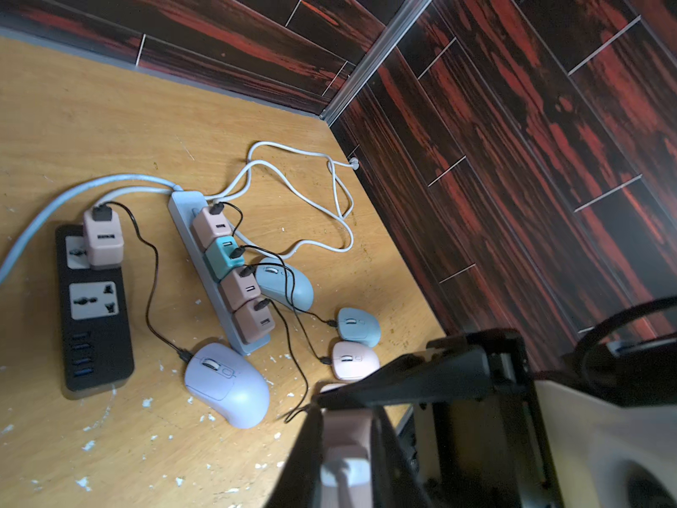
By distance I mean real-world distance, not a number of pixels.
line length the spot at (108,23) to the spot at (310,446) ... 614 mm.
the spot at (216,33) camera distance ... 524 mm.
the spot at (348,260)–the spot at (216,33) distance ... 471 mm.
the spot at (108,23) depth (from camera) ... 433 mm.
